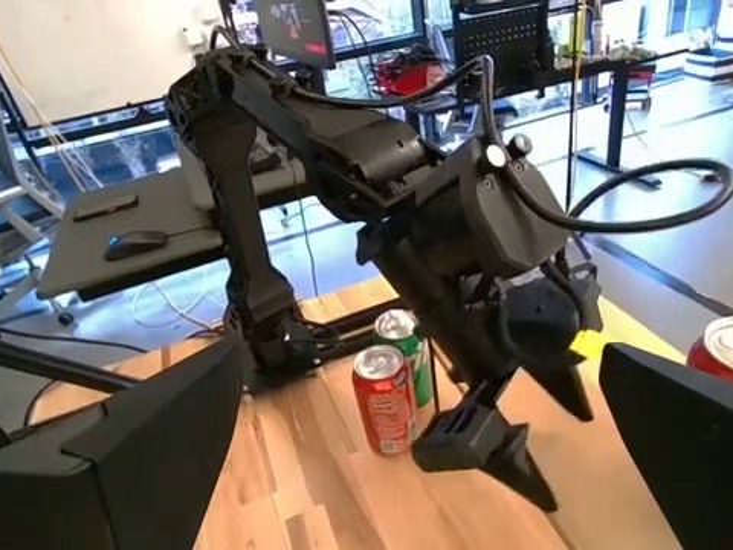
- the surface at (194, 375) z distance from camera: 0.08 m.
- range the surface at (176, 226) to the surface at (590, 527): 0.99 m.
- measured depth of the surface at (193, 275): 2.77 m.
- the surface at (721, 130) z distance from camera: 3.37 m.
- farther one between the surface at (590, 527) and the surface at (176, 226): The surface at (176, 226).
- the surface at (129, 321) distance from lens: 2.48 m.
